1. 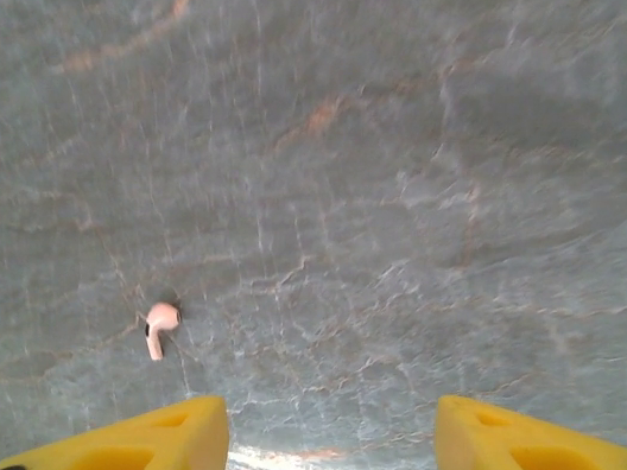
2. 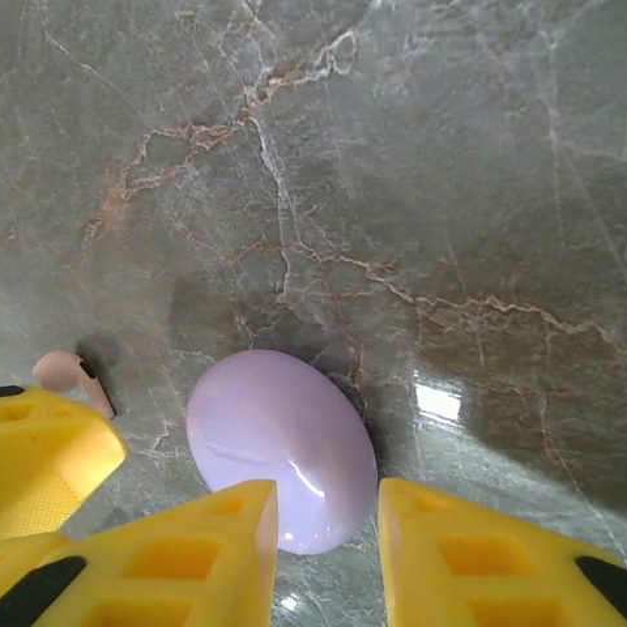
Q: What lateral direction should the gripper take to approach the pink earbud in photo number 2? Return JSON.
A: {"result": "left"}
